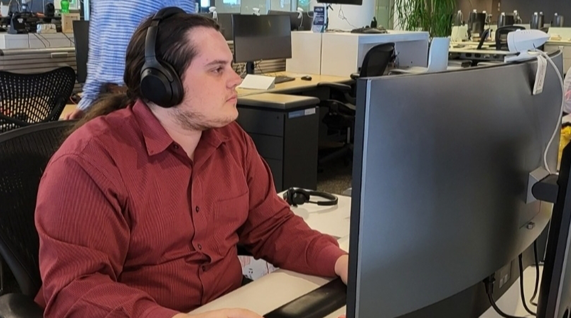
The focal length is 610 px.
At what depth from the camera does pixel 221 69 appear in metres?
1.17

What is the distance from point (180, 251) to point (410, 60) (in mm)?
4405

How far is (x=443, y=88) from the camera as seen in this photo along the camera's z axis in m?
0.66

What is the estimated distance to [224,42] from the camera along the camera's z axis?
3.92ft

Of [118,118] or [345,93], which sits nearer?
[118,118]

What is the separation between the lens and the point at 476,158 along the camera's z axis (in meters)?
0.71

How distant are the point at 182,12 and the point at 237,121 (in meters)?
2.10

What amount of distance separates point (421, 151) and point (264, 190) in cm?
73

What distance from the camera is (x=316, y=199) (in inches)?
67.2

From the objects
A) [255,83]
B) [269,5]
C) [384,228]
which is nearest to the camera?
[384,228]

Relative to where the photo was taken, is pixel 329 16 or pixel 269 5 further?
pixel 269 5

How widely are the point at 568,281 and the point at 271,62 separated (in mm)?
3973

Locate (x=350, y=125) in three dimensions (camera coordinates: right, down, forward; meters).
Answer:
(0.43, -0.22, 4.04)

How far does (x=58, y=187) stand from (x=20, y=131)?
0.90ft

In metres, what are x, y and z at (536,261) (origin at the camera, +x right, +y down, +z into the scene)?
(0.43, 0.17, 1.05)

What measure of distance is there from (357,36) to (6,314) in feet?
12.4

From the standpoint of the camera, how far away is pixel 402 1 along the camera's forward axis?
676cm

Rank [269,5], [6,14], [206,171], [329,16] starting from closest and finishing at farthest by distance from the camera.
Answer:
[206,171], [6,14], [329,16], [269,5]

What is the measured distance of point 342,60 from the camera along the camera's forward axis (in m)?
4.57

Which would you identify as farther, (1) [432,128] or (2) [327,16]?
(2) [327,16]

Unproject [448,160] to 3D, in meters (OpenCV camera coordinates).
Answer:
(0.18, 0.00, 0.68)

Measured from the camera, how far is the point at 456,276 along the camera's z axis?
0.74 meters

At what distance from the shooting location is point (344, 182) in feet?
13.9
